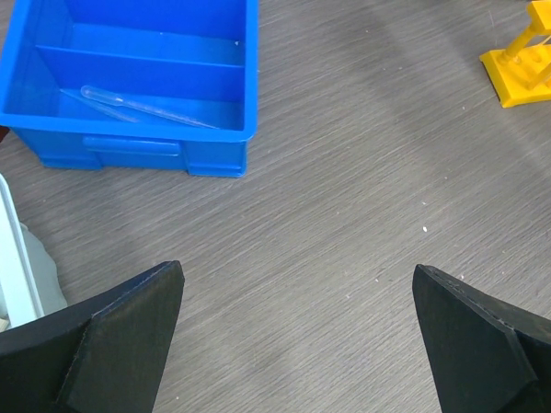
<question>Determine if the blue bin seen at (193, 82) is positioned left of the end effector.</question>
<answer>Yep.</answer>
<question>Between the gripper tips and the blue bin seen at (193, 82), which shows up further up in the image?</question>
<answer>The blue bin seen at (193, 82).</answer>
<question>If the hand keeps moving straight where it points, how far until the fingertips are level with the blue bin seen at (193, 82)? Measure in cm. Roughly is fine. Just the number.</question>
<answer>27</answer>
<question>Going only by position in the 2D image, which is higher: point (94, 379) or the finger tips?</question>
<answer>The finger tips.</answer>
